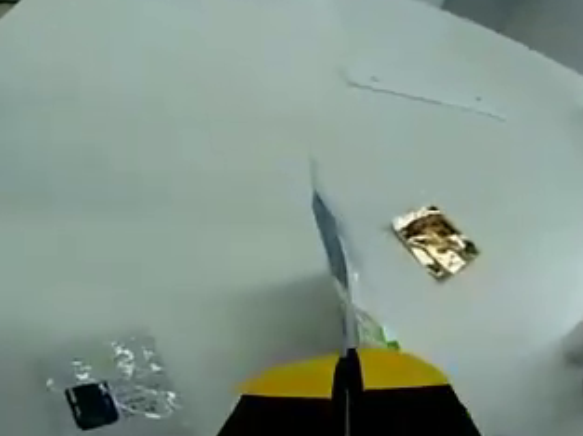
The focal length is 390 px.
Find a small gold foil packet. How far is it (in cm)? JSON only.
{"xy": [434, 241], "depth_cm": 30.3}
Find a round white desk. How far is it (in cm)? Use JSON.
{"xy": [99, 149], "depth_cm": 25.8}
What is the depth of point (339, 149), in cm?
35.6
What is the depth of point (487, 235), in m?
0.335
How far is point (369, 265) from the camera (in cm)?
26.6
